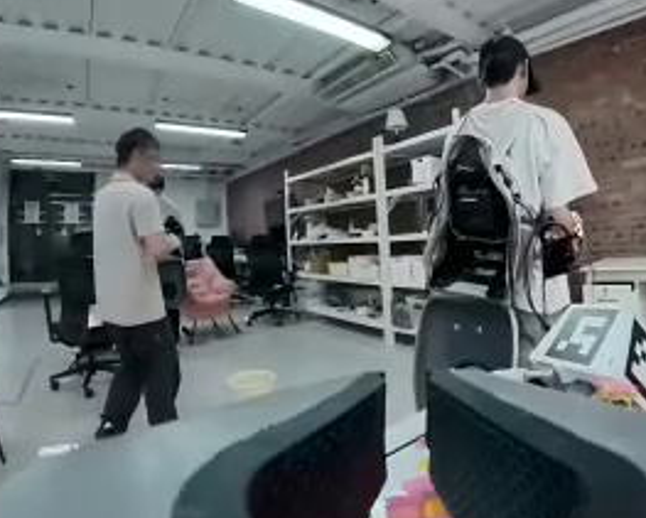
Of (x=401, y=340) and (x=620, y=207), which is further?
(x=401, y=340)

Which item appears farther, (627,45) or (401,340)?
(401,340)

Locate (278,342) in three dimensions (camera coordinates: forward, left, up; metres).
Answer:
(3.969, 0.467, -0.873)

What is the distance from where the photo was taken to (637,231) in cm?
212.9

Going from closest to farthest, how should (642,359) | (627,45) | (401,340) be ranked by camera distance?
(642,359) < (627,45) < (401,340)

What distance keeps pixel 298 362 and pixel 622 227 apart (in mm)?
2880

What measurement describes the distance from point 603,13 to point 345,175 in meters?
3.269

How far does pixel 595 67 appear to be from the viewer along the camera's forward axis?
2160 mm

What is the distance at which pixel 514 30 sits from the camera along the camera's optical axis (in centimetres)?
276.3

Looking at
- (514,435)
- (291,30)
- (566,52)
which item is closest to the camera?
(514,435)

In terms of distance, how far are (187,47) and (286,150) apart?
2.583 meters

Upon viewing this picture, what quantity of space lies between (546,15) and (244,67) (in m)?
3.110

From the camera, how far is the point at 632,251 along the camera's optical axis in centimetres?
218.1

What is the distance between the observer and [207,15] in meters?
2.764

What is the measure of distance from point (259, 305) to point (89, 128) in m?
3.745

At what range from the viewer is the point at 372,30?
237.1 cm

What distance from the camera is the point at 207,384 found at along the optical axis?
2.863m

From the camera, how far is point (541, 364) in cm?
26.3

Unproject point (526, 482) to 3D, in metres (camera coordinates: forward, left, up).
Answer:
(0.075, -0.045, -0.055)

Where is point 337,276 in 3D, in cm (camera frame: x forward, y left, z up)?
(431.4, -16.4, -20.1)

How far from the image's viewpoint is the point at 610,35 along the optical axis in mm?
1991

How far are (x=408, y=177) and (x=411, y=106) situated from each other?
36.37 inches
